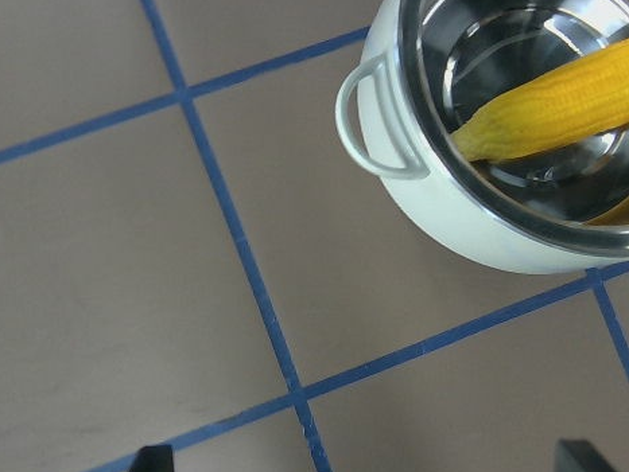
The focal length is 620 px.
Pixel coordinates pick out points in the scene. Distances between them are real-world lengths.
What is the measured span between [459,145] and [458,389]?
0.182 m

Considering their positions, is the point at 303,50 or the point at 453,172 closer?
the point at 453,172

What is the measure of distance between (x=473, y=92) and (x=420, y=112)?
0.115 m

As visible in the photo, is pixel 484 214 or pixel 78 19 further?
pixel 78 19

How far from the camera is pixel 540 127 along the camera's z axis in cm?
38.5

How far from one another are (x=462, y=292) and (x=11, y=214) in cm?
33.2

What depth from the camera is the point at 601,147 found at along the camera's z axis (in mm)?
428

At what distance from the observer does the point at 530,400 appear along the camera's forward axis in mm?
460

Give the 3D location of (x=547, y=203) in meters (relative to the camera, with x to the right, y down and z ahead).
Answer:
(0.159, -0.022, 0.425)

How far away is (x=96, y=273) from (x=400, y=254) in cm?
22.1

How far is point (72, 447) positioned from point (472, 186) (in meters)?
0.323

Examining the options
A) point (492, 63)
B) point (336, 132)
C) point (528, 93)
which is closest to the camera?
point (528, 93)

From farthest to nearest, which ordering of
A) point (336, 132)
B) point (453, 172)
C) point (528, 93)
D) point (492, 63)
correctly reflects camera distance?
point (336, 132), point (492, 63), point (528, 93), point (453, 172)

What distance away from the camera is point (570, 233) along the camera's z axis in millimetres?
338

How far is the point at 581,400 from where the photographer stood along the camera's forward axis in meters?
0.462

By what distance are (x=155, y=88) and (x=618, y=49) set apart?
318 millimetres

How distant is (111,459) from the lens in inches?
17.14

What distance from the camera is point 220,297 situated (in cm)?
45.0

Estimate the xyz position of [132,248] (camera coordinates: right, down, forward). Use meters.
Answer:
(-0.131, 0.009, 0.448)

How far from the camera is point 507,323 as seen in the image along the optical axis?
0.463 m

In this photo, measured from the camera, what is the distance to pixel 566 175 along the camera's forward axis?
427mm

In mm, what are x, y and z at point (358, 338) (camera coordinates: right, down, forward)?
(32, 75, 454)

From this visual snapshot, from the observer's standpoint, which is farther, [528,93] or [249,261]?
[249,261]
